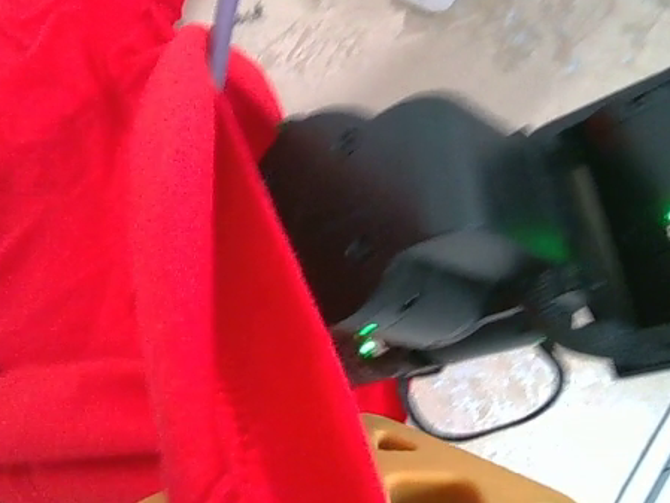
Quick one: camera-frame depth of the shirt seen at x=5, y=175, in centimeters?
41.3 cm.

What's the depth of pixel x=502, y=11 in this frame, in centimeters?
49.7 cm.

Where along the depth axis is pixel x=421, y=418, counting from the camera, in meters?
0.378 m.

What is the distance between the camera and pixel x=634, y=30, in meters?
0.493 m.

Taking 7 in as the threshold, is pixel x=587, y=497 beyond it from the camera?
Yes.

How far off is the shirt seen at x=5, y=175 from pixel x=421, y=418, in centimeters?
33.5 cm.

